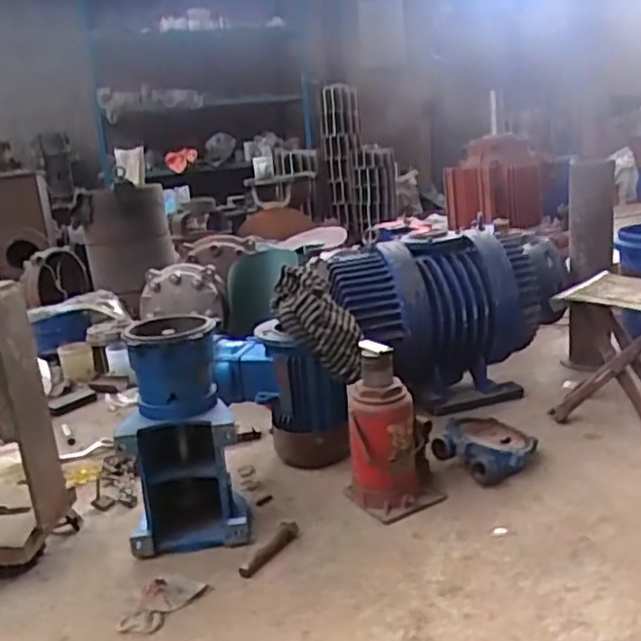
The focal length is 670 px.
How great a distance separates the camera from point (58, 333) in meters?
2.40

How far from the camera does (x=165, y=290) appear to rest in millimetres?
2102

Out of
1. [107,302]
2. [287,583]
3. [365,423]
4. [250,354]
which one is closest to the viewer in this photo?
[287,583]

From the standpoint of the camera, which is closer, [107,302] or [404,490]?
[404,490]

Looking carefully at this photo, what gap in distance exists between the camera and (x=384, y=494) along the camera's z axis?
52.26 inches

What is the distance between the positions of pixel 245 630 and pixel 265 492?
44.0 centimetres

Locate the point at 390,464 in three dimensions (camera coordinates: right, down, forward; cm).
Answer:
(13.5, 27.9, 130.2)

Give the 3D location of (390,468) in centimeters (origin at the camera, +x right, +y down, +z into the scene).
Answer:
(13.5, 28.7, 130.5)

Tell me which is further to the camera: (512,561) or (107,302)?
(107,302)

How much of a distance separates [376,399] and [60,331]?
1.53 meters

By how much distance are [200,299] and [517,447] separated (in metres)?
1.13

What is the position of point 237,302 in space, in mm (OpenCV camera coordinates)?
(-268, -58, 2159)

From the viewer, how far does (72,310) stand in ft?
7.87

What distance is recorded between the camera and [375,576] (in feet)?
3.66

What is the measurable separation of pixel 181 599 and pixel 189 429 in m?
0.29

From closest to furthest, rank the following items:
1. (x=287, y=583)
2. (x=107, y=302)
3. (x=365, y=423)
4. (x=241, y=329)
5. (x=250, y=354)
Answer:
(x=287, y=583) → (x=365, y=423) → (x=250, y=354) → (x=241, y=329) → (x=107, y=302)

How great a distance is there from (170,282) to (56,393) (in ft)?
1.68

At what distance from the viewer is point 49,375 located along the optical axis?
2262mm

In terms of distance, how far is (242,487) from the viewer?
4.777ft

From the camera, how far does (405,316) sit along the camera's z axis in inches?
65.79

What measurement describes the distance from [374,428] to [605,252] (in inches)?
50.88

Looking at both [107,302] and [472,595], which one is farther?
[107,302]

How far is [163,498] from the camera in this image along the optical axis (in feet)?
4.23
